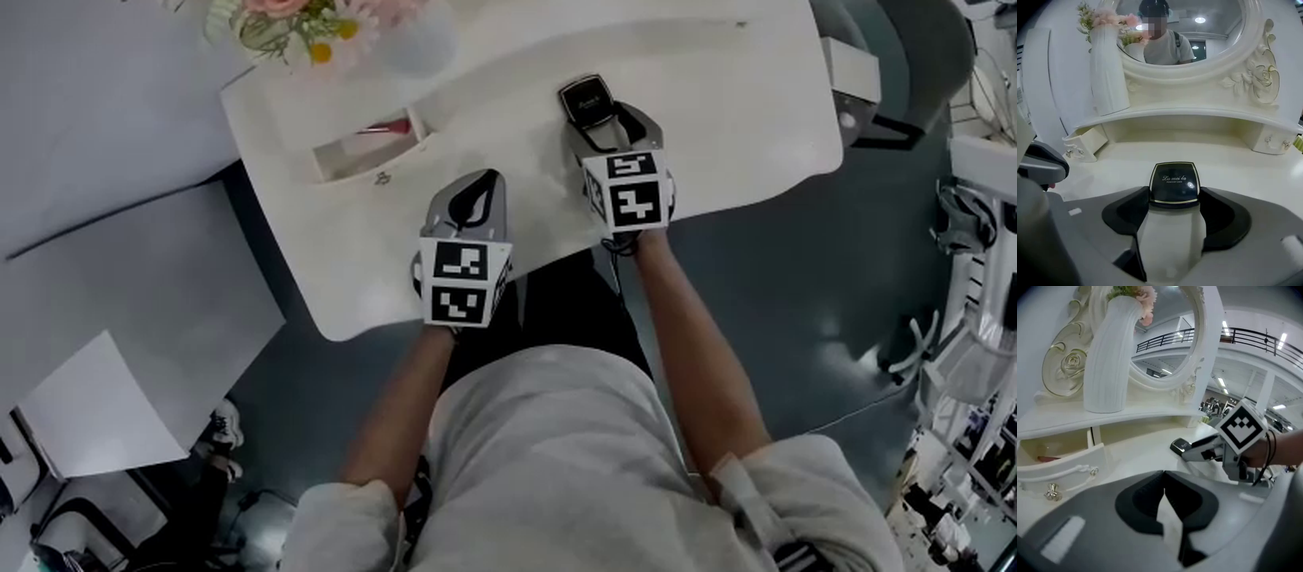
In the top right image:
please estimate depth for the surface at (1243,105)
Use cm.

About 15.9 centimeters.

please estimate depth for the surface at (1165,138)
Use cm.

About 22.9 centimeters.

please estimate depth for the black powder compact at (1175,181)
Use cm.

About 9.8 centimeters.

please estimate depth for the surface at (1179,202)
Use cm.

About 8.3 centimeters.

please estimate depth for the surface at (1211,149)
Use cm.

About 16.2 centimeters.

please estimate depth for the surface at (1149,159)
Use cm.

About 17.5 centimeters.

Now find how far the black powder compact at (1175,181) is from the surface at (1179,202). Use cm.

About 2.6 centimeters.

